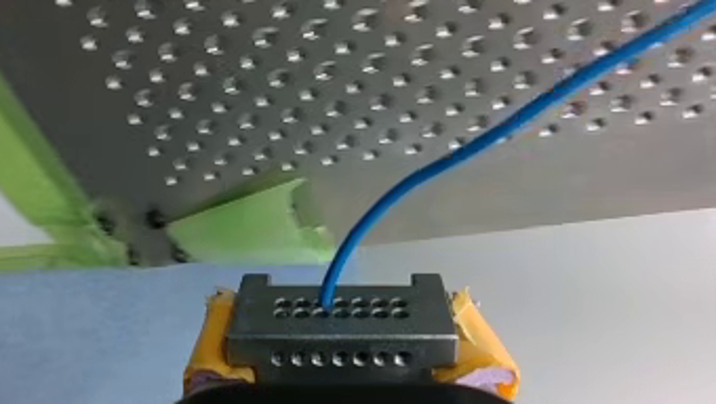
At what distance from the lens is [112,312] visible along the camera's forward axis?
42.6 cm

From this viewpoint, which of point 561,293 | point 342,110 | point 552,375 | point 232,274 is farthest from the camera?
point 552,375

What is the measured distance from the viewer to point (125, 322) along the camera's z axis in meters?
0.434

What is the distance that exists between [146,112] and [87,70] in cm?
3.0

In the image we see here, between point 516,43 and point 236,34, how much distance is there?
0.367 feet

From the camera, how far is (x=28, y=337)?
1.415 ft

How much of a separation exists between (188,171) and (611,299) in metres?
0.298

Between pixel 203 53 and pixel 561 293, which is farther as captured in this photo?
pixel 561 293

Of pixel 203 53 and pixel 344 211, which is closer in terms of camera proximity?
pixel 203 53

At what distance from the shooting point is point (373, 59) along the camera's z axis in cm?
26.7

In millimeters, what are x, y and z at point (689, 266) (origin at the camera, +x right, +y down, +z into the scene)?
(207, 41, 407)

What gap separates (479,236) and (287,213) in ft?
0.434

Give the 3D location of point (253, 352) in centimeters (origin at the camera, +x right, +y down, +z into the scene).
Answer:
(-1.8, 2.6, 10.8)

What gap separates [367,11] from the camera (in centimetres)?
24.8

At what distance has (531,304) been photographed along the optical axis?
0.449 meters

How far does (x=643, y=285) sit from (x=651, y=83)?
0.194m

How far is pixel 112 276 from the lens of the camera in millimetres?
406

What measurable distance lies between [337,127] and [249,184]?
59mm

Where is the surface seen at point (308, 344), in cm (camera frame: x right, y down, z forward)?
(-0.8, 2.4, 10.7)

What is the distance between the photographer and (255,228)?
1.060 feet

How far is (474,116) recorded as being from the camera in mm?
291

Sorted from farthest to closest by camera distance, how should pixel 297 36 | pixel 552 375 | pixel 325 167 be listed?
1. pixel 552 375
2. pixel 325 167
3. pixel 297 36
